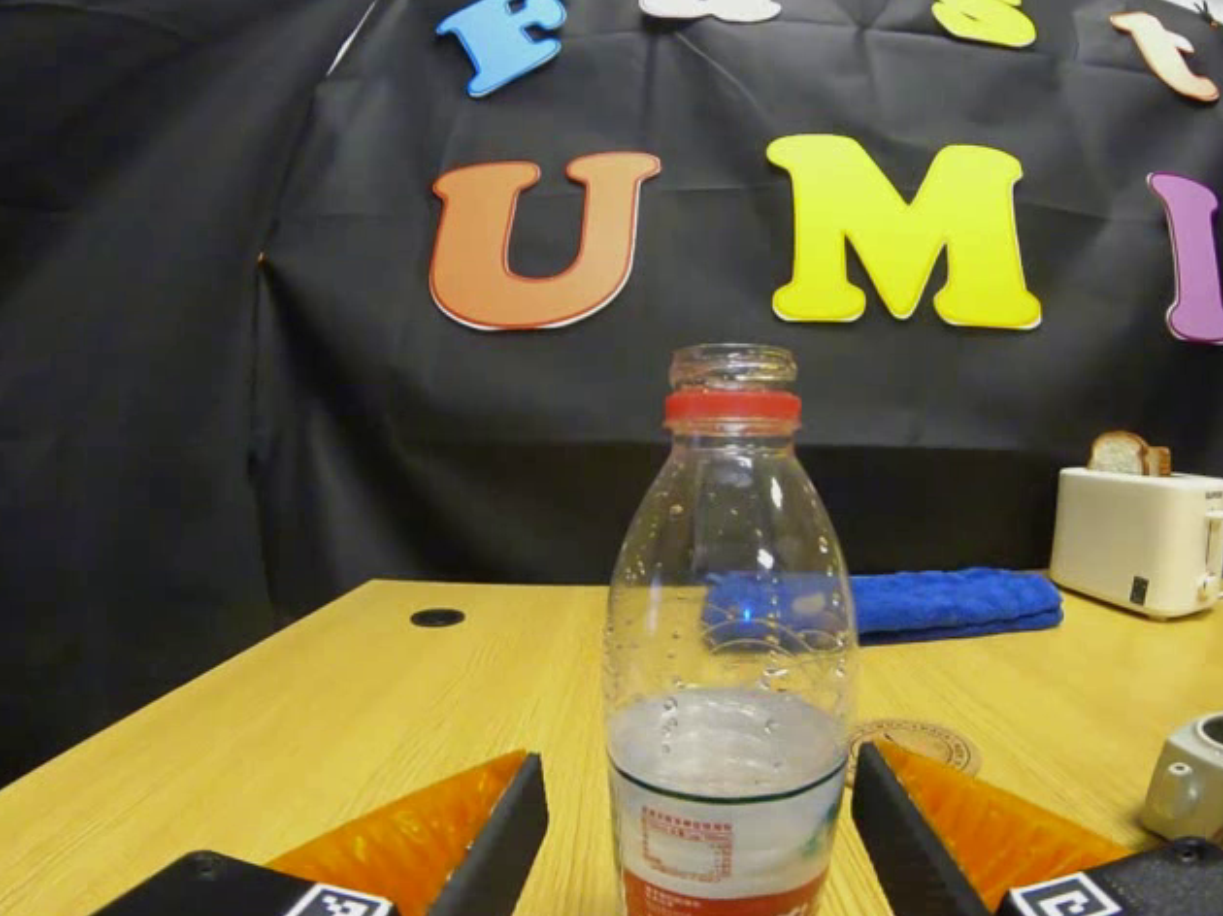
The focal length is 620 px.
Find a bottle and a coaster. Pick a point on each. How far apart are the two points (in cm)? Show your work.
Bottle: at (730, 602), depth: about 11.4 cm
Coaster: at (936, 742), depth: about 30.4 cm
Difference in the image plane: about 18.0 cm
Depth difference = 30.4 - 11.4 = 19.0 cm
Total distance = sqrt(difference in the image plane^2 + depth difference^2) = sqrt(18.0^2 + 19.0^2) = 26.2 cm
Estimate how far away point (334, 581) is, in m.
0.709
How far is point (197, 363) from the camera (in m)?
0.550
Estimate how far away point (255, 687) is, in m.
0.335
